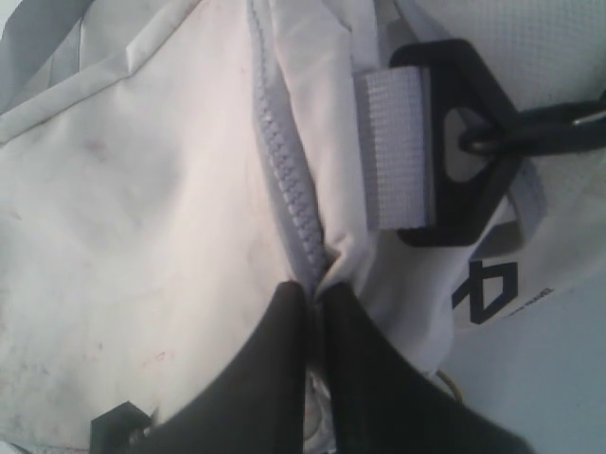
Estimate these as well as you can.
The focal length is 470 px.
[request] What's the z-distance of the surface at (285, 369) from the camera?
[reply] 3.2 inches
[request] which is nearer, the surface at (497, 413) or the surface at (261, 360)
[reply] the surface at (261, 360)
[request] Let me know the depth of the surface at (597, 413).
[reply] 8.3 inches
[request] Checking: how far is the surface at (517, 401) from my camera right now?
[reply] 9.1 inches
